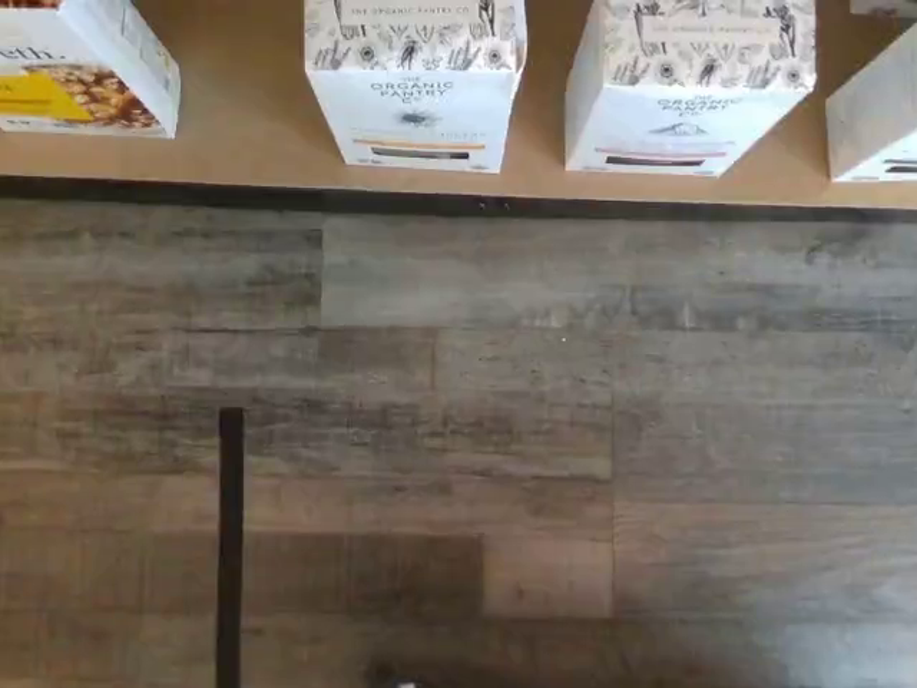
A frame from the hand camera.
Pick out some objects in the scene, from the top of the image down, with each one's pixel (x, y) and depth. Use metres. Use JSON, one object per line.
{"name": "white organic pantry box", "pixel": [68, 66], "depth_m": 0.533}
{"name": "white organic pantry box", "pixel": [403, 83], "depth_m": 0.504}
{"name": "white organic pantry box", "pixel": [656, 86], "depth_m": 0.494}
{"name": "white organic pantry box", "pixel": [871, 119], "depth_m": 0.599}

